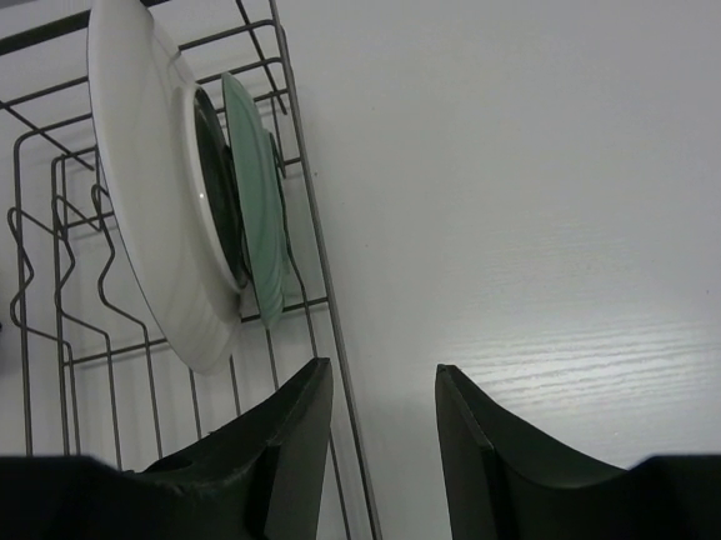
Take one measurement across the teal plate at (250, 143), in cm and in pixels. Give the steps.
True size ~ 12.9 cm
Edge pixels: (241, 85), (278, 317)
Apparent size = sqrt((278 - 241)**2 + (317 - 85)**2) = 235 px
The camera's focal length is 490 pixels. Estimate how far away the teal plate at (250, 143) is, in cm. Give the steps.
Depth = focal length * true size / apparent size = 490 * 12.9 / 235 = 26.9 cm
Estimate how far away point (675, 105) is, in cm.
35.1
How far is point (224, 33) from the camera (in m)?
0.353
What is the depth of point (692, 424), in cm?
30.5
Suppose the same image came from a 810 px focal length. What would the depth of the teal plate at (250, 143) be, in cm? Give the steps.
Depth = focal length * true size / apparent size = 810 * 12.9 / 235 = 44.5 cm
